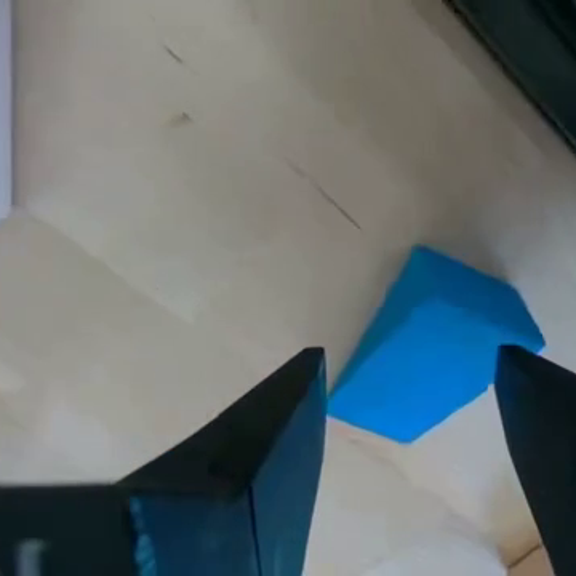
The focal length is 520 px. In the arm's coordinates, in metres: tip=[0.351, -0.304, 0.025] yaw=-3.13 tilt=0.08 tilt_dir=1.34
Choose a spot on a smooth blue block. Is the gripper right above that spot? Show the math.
Smooth blue block: at (432, 360)
Going straight down, the gripper lands at: (404, 339)
Error right in the image: about 0.007 m
Error up in the image: about -0.006 m
Image right, in the arm's axes = (cos(yaw), sin(yaw)) = (cos(-3.13), sin(-3.13)) = (-1.000, -0.012)
Image up, in the arm's axes = (-sin(yaw), cos(yaw)) = (0.012, -1.000)
Move = error right * image right + error up * image up = 0.007 * (-1.000, -0.012) + (-0.006) * (0.012, -1.000) = (-0.007, 0.006) m
New position = tip + move = (0.351, -0.304) + (-0.007, 0.006) = (0.344, -0.298) m
Distance to move = sqrt((-0.007)^2 + 0.006^2) = 0.009 m
Lined up (within 0.02 m)? 0.009 < 0.02, so yes
